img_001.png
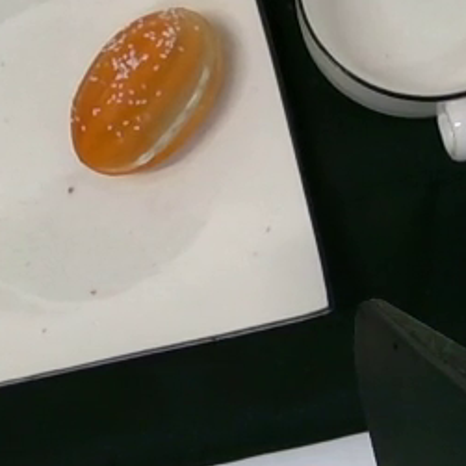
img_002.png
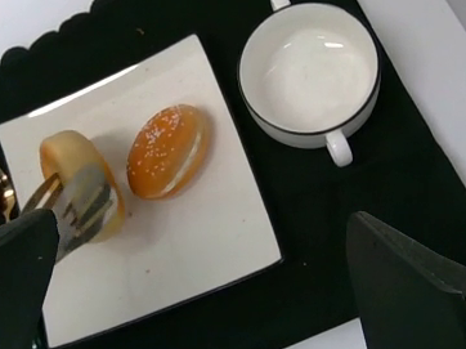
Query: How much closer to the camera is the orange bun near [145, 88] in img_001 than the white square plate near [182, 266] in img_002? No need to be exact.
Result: 4 inches
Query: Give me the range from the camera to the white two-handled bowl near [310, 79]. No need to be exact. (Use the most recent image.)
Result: 17 inches
